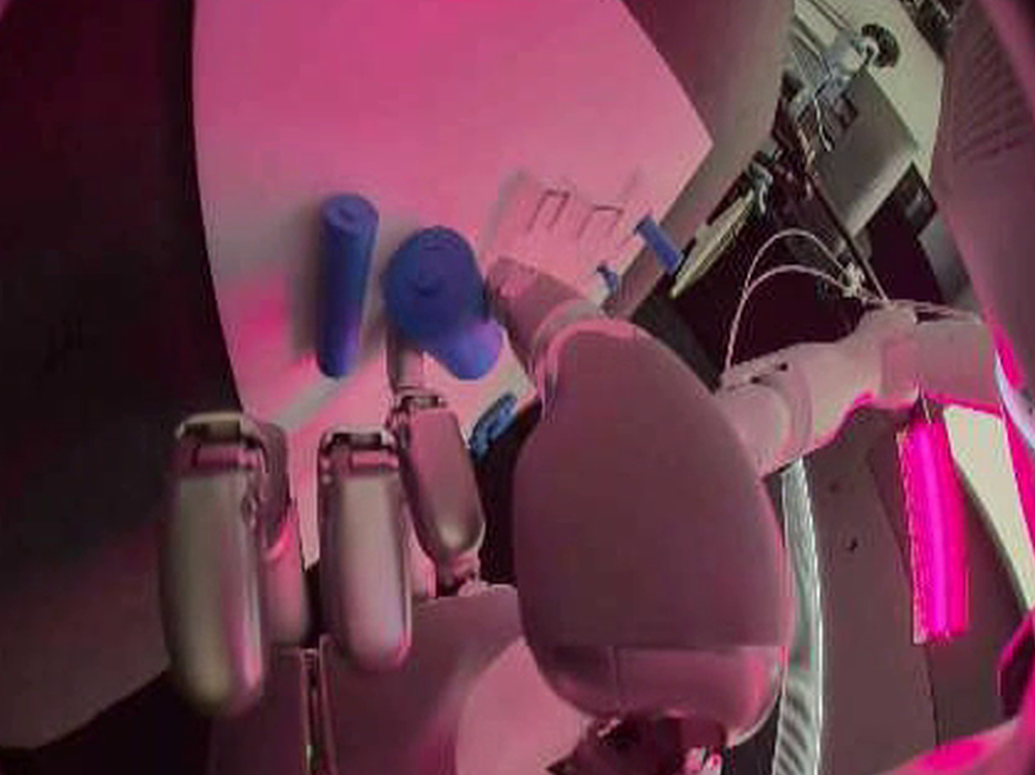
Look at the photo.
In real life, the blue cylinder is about 4.9 cm long.
